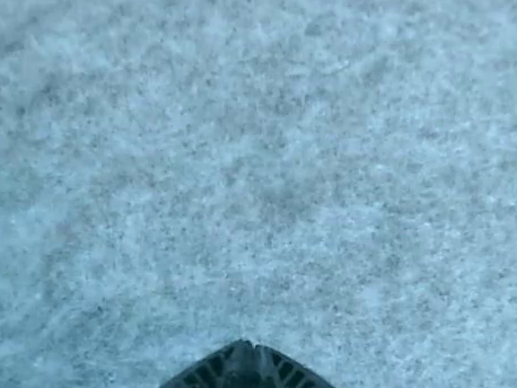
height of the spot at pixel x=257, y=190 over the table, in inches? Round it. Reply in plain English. Its height is 0 inches.
